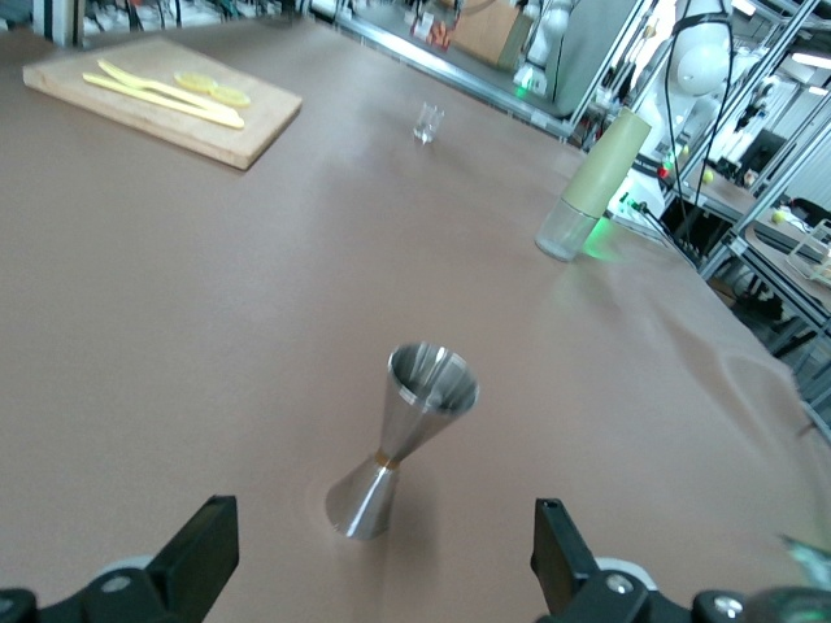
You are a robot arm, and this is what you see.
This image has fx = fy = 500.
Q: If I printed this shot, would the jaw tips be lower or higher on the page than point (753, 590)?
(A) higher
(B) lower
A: A
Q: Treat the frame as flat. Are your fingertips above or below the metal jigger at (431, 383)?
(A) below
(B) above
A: A
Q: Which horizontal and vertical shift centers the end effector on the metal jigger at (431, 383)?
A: right 16 mm, up 19 mm
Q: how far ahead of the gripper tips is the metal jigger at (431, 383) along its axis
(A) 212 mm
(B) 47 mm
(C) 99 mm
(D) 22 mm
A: C
